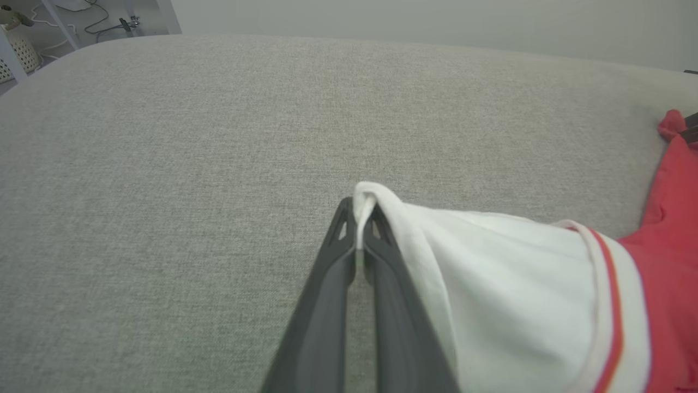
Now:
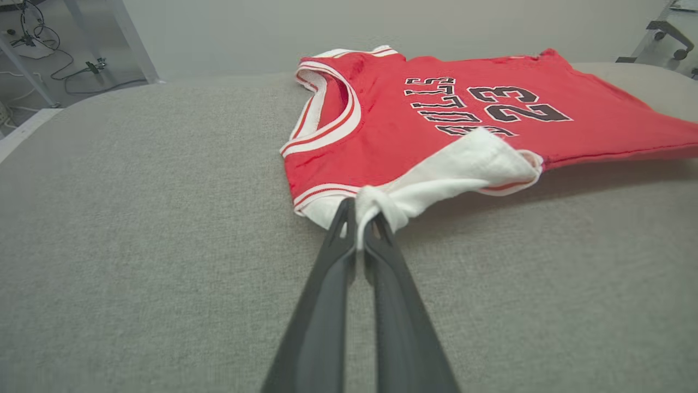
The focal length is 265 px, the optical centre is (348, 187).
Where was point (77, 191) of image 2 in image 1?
[58, 135]
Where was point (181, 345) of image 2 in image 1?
[128, 337]
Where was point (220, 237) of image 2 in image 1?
[201, 208]
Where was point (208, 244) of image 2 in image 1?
[186, 215]
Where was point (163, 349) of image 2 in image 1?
[106, 339]
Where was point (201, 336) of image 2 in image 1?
[154, 330]
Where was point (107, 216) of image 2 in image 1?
[81, 166]
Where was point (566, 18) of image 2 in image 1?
[636, 18]
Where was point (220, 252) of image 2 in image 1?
[197, 227]
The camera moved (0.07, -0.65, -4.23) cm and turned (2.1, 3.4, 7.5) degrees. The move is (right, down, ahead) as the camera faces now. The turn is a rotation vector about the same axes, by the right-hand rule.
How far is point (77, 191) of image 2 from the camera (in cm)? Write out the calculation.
In image 1: (58, 135)
Lens distortion: too large to triangulate
Estimated depth ≈ 21.7 cm
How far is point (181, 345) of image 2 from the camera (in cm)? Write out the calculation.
In image 1: (128, 337)
Lens distortion: too large to triangulate
Estimated depth ≈ 14.7 cm
